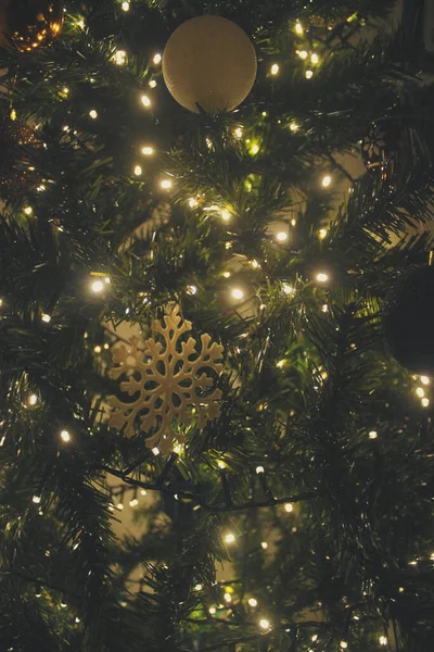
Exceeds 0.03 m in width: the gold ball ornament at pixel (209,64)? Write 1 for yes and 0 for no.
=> 1
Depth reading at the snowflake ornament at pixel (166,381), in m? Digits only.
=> 0.707
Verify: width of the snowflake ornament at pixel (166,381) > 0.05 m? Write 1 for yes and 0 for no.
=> 1
